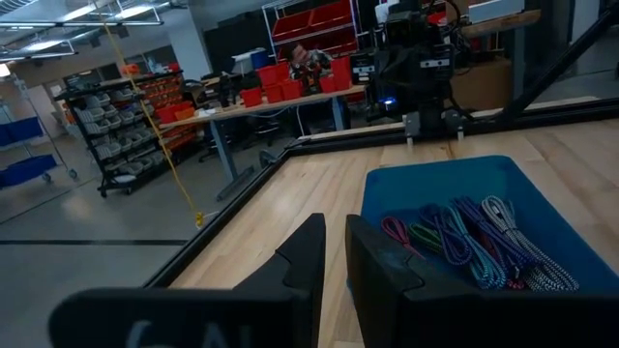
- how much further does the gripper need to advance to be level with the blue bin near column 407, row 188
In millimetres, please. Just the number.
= 311
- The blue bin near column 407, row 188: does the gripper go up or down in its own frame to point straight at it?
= down
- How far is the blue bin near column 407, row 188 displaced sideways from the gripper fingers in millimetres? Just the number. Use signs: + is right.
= 123
